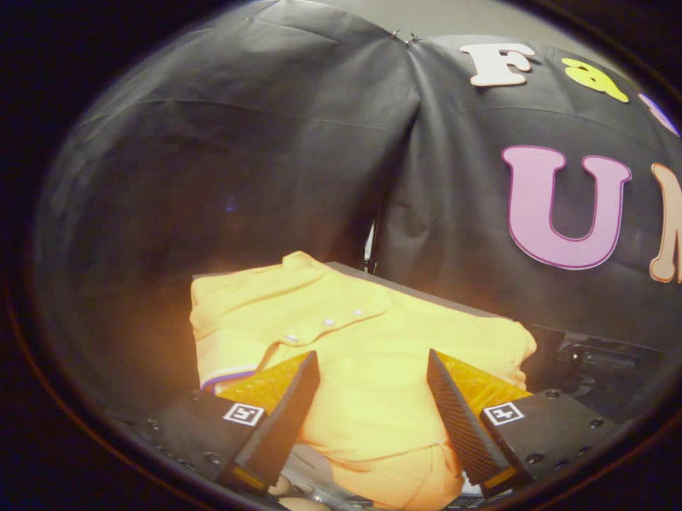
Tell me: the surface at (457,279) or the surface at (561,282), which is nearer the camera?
surface at (561,282)
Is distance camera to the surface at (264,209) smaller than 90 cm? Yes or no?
Yes
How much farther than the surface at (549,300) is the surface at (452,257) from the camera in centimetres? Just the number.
18.2
